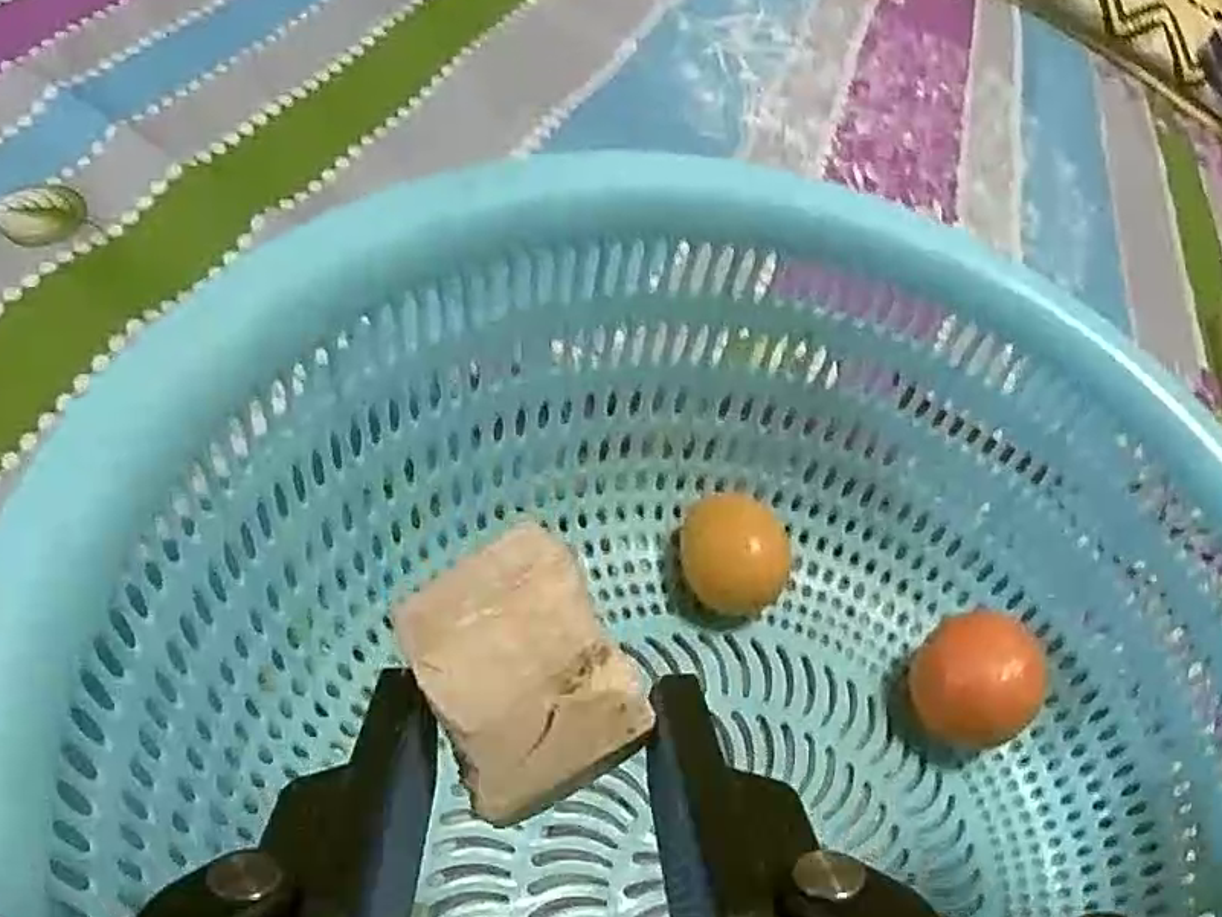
When the light blue perforated basket at (189,424) is dragged toward the photo's centre, which side of it leads, left or right?
A: left B: right

B

Moving the light blue perforated basket at (189,424) which way, left or right, would make it less off-centre in the picture?
A: left B: right

B

